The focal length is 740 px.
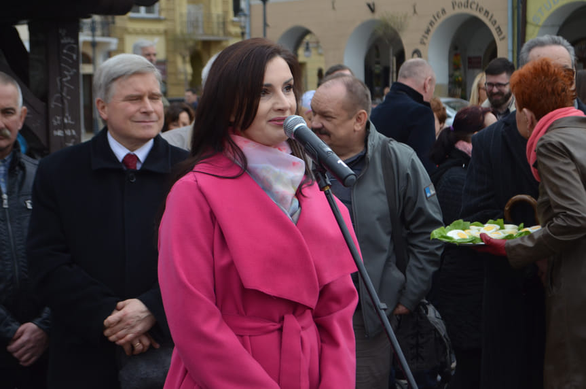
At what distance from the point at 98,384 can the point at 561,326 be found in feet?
6.77

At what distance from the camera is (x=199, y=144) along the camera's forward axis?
8.00 ft

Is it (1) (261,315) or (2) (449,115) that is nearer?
(1) (261,315)

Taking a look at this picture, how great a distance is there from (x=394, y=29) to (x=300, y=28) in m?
5.26

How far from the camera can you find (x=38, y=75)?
574 centimetres

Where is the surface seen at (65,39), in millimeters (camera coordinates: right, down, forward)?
(-1756, -1192, 5680)

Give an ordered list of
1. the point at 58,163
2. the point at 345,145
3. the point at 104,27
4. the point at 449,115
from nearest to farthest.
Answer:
1. the point at 58,163
2. the point at 345,145
3. the point at 449,115
4. the point at 104,27

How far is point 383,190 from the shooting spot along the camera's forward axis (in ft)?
12.7

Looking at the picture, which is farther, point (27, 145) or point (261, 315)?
point (27, 145)

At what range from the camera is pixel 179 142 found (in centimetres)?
564

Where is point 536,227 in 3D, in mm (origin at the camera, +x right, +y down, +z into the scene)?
(1208, 164, 3656)

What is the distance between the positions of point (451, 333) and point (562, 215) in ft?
4.35

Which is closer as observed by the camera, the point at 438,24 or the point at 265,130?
the point at 265,130

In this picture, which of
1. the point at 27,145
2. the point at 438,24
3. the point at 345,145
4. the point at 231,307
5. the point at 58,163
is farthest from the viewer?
the point at 438,24

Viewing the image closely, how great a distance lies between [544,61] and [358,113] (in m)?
1.00

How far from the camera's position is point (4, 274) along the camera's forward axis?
11.5 ft

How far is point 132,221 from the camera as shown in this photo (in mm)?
3117

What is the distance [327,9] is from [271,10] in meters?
2.67

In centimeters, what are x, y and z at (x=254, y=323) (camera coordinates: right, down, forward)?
(-12, 39, 224)

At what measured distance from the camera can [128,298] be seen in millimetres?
3098

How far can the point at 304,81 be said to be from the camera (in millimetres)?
39062

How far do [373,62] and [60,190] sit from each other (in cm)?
3234

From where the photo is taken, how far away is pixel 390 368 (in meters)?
4.20
